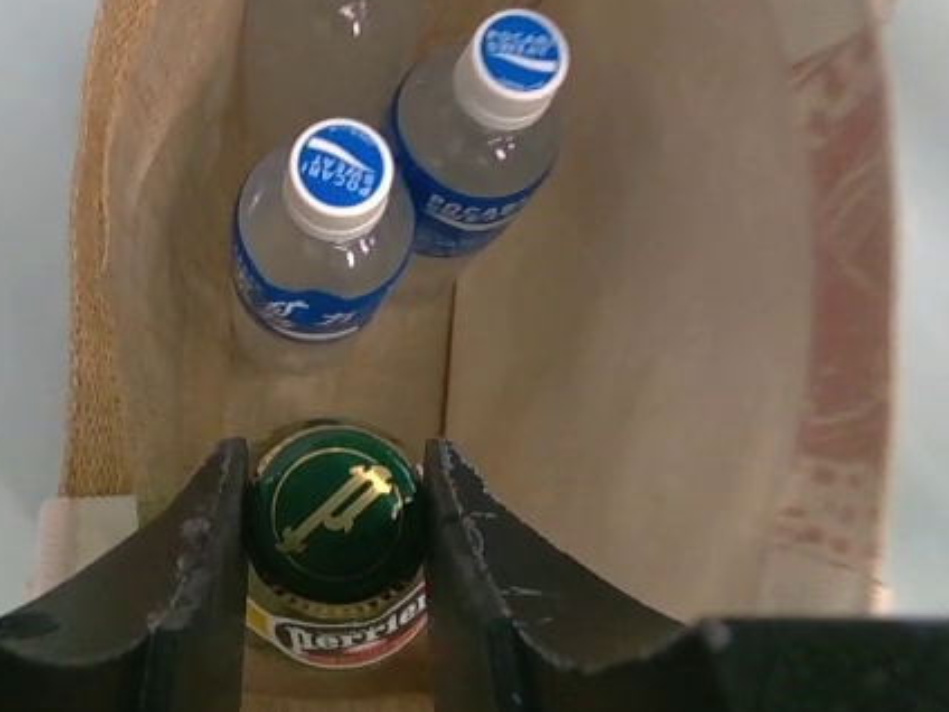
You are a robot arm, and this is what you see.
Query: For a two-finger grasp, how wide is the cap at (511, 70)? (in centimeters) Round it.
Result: Approximately 3 centimeters.
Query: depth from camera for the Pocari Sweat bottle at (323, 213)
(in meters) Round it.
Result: Maybe 0.24 meters.
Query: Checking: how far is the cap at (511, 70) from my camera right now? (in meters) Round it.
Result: Around 0.26 meters.
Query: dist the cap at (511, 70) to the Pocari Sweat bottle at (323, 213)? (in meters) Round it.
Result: Somewhere around 0.07 meters.
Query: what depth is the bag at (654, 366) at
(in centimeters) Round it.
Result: 29 centimeters or so.
